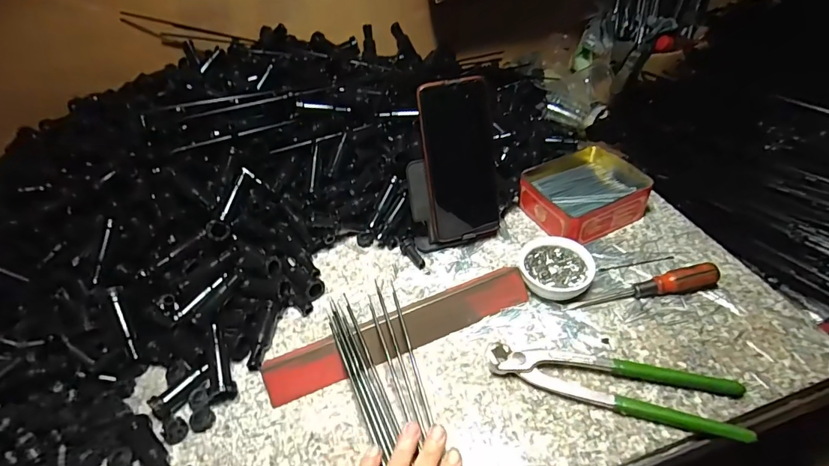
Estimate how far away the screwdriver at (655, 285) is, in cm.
42.2
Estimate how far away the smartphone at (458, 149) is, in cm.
46.5
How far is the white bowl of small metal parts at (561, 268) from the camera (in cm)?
44.6
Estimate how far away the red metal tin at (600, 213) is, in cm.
51.4
